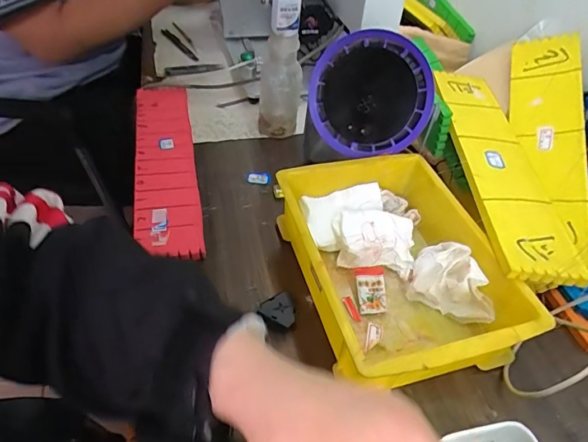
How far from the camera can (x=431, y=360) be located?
324 millimetres

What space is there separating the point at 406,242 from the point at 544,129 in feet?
0.77

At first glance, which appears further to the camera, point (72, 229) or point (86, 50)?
point (86, 50)

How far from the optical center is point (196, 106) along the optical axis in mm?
688

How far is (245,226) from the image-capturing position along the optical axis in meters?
0.51

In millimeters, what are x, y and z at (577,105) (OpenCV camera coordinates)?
(346, -141, 526)

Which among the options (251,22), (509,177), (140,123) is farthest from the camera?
(251,22)

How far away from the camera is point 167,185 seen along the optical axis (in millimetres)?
526

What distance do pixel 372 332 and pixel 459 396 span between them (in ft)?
0.30

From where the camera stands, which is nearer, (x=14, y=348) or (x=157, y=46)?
(x=14, y=348)

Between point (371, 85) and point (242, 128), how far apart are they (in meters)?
0.22

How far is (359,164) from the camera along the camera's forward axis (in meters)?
0.50

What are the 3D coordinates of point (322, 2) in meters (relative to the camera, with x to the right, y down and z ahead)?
(0.047, -0.361, 0.714)

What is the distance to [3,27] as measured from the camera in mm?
673

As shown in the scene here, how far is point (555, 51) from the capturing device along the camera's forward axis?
0.58 m

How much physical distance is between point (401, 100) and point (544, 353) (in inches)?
11.81

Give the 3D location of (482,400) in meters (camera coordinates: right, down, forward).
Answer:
(0.167, 0.159, 0.382)

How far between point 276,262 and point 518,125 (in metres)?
0.35

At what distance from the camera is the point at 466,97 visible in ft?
1.92

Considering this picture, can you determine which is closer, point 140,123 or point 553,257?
point 553,257

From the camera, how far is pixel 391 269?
0.46 metres

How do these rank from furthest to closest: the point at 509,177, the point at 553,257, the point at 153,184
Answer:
the point at 153,184 → the point at 509,177 → the point at 553,257

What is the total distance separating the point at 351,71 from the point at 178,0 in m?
0.55
